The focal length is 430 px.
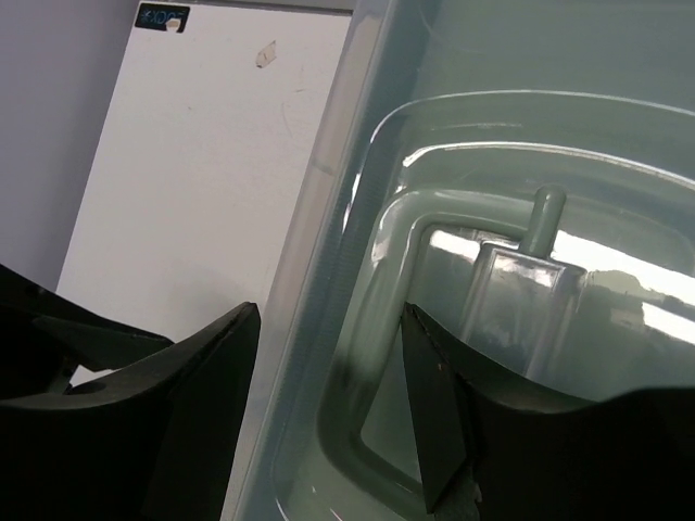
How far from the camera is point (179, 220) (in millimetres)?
517

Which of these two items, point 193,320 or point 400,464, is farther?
point 193,320

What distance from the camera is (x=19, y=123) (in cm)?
55.9

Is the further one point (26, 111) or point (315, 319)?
point (26, 111)

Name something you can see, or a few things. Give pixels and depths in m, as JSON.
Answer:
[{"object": "handle", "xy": [380, 326], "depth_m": 0.154}]

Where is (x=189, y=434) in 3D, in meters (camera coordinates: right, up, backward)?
(-0.032, -0.034, -0.086)

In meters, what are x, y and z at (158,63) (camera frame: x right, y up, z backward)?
(-0.253, 0.272, -0.562)

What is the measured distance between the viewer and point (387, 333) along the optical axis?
0.503ft

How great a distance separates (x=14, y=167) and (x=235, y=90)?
0.34 metres

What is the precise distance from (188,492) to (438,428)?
0.05 metres

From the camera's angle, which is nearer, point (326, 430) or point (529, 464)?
point (529, 464)

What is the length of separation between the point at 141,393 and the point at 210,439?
33 millimetres

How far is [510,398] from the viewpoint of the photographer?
70 millimetres

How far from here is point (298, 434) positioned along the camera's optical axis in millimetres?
168

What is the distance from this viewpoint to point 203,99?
514mm

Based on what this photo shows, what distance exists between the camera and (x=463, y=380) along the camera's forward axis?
0.270 ft

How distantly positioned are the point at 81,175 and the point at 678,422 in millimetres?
765

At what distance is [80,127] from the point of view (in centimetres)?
62.1
